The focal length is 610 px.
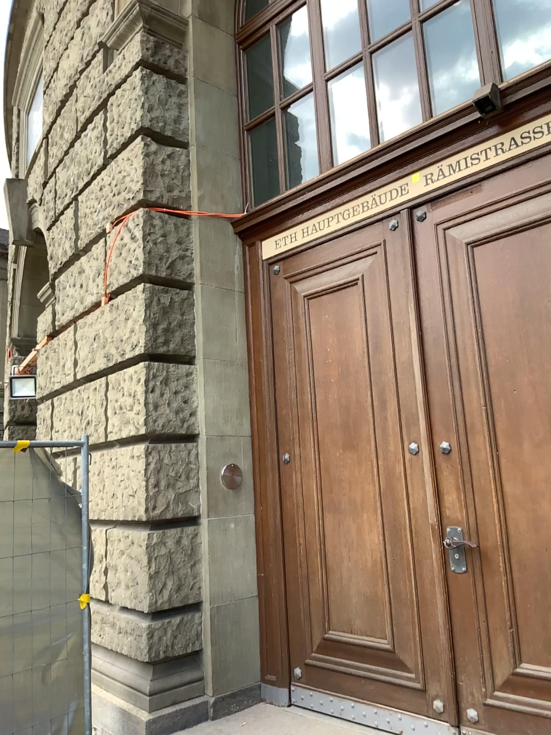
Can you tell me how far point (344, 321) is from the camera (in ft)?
12.1

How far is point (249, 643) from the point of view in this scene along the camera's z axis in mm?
3840

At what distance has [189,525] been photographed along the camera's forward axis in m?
3.81

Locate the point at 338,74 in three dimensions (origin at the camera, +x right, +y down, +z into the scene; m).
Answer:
(0.40, -1.87, 3.95)

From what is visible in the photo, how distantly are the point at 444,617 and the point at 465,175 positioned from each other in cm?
225

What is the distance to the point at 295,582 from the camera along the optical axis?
377cm

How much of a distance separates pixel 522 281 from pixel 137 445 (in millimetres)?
2386

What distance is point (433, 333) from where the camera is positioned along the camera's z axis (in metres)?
3.26

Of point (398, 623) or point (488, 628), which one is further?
point (398, 623)

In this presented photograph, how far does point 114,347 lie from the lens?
4.15m

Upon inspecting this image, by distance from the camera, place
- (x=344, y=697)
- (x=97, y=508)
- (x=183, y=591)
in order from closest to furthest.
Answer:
1. (x=344, y=697)
2. (x=183, y=591)
3. (x=97, y=508)

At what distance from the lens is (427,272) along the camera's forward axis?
131 inches

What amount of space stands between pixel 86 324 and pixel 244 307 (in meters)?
1.22

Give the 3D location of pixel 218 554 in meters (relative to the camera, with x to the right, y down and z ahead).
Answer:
(-0.37, 1.19, 3.86)

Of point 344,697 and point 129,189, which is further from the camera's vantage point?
point 129,189

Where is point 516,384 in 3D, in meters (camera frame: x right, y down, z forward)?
(1.14, 0.09, 2.93)

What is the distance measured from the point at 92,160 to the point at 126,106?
61 centimetres

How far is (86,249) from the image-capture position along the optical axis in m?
4.72

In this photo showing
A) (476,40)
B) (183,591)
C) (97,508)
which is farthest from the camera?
(97,508)

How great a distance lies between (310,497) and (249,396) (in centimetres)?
82

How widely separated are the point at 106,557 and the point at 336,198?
268cm

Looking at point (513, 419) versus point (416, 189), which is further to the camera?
point (416, 189)

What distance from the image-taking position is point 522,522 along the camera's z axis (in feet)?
9.34
